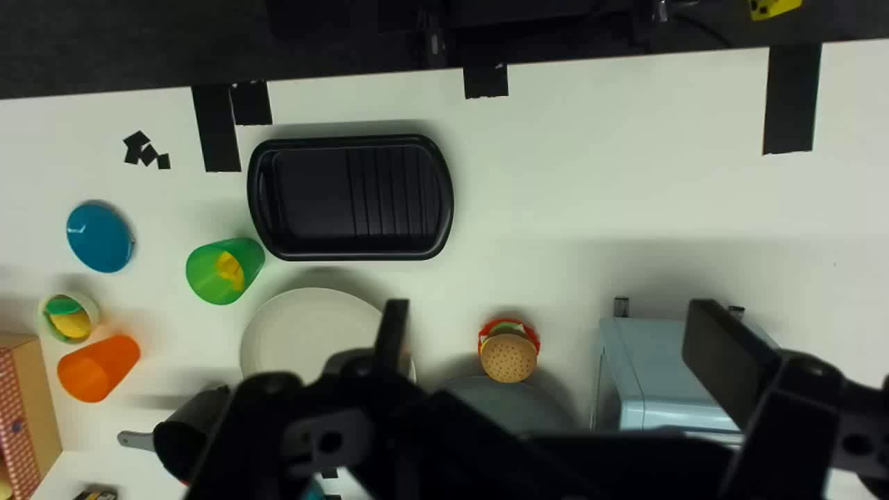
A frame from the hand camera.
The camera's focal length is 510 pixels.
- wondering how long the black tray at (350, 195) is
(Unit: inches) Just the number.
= 10.0
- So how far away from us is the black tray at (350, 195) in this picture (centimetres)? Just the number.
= 63.9
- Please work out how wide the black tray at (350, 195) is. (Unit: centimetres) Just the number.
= 15.0
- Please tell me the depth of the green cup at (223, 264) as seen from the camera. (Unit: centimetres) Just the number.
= 63.3
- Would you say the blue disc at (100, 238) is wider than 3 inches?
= Yes.
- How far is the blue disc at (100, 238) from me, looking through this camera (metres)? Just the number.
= 0.707
